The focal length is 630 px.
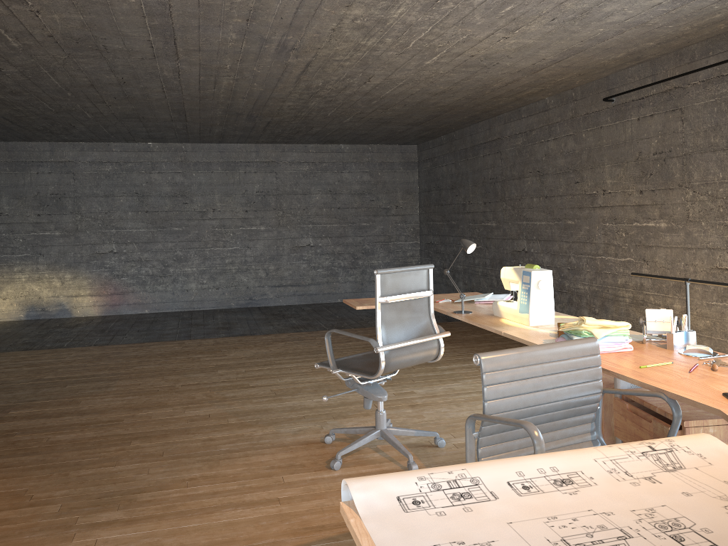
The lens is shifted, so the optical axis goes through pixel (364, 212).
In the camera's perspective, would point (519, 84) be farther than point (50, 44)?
Yes

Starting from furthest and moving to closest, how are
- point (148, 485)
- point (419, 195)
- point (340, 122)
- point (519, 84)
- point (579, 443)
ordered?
point (419, 195), point (340, 122), point (519, 84), point (148, 485), point (579, 443)

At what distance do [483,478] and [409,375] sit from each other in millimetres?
3896

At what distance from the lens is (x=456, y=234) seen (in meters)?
9.11

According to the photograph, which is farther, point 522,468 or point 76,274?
point 76,274

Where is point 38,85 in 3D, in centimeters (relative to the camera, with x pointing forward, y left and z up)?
(555, 288, 112)

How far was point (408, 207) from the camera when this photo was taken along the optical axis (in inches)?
419

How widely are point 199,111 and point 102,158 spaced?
3232 mm

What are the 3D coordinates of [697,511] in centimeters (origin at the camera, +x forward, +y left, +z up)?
(110, -59, -53)

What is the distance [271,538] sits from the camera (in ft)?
8.21

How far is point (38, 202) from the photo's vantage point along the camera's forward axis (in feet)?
30.2

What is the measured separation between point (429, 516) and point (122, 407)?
3.81m

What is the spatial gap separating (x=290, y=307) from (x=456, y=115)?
4102 mm

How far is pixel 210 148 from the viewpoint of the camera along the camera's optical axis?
32.3 feet

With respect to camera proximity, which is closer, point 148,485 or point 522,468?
point 522,468

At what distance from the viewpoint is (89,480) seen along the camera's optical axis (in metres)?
3.12

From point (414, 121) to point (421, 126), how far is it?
539 mm

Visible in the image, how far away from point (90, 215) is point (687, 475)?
371 inches

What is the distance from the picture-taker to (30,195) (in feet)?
30.1

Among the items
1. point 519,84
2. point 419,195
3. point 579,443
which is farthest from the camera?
point 419,195

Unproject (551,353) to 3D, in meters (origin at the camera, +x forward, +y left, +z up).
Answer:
(1.96, -0.59, -0.44)

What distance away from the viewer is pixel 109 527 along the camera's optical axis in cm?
263

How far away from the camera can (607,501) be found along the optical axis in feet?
3.76
